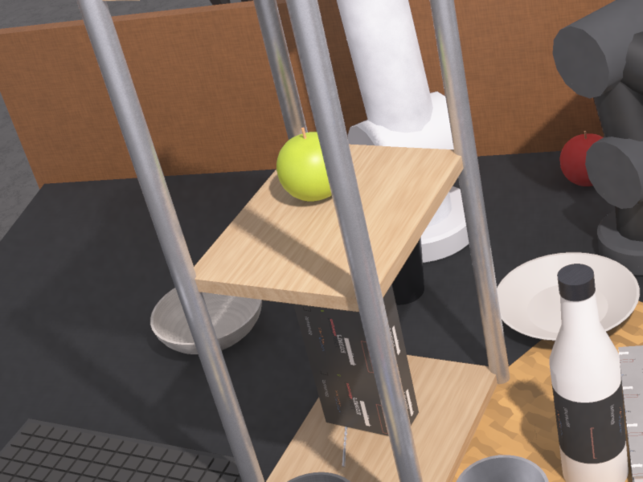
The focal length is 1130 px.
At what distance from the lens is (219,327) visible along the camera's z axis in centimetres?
136.0

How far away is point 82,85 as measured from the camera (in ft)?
5.42

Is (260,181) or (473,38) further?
(260,181)

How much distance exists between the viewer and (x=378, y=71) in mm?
1289

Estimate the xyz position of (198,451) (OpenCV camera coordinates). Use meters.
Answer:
(-0.127, 0.219, 1.170)

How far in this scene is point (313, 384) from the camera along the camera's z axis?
1.24 m

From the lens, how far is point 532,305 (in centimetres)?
127.1

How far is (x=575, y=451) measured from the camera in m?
1.01

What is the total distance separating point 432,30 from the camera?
1478mm

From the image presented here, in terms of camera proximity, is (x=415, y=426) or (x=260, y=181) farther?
(x=260, y=181)

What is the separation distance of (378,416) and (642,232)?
0.39 meters

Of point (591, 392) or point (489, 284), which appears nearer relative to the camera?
point (591, 392)

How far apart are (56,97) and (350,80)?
452 mm

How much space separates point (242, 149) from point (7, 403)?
1.730 ft

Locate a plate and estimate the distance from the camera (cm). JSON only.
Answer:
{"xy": [541, 296], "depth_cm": 128.0}

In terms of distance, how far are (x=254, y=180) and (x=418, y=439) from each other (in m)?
0.63

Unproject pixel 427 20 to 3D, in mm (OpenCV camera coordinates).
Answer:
(138, -288, 1471)

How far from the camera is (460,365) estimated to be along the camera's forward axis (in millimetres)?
1198
